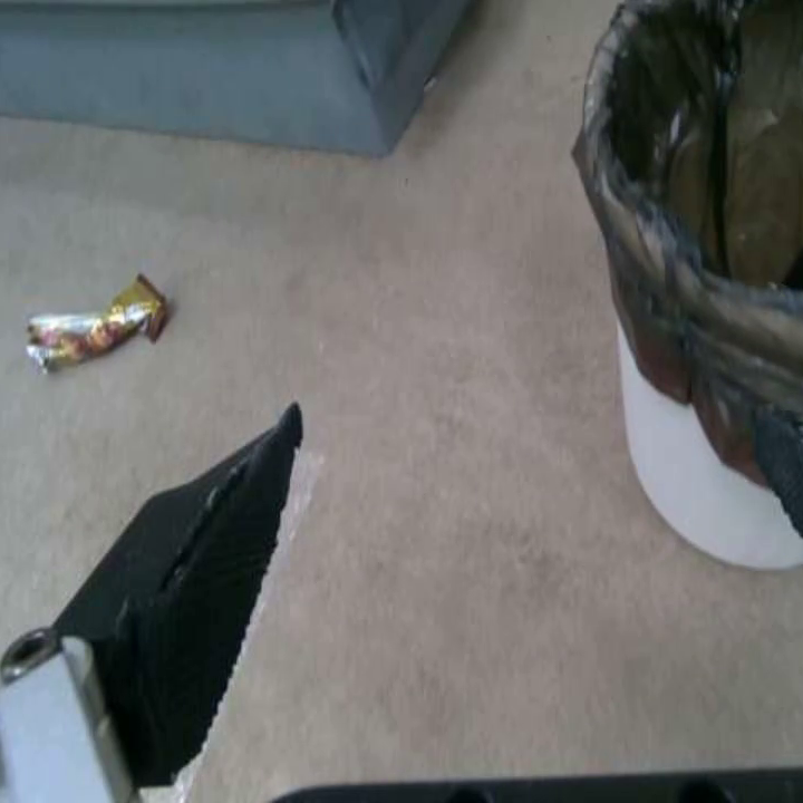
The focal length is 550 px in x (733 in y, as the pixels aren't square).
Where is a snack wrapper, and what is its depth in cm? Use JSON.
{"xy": [96, 326], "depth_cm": 72.3}
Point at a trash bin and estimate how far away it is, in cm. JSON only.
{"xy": [700, 491], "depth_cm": 38.4}
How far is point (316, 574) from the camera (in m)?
0.521
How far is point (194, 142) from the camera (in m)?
0.884
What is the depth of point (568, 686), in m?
0.430
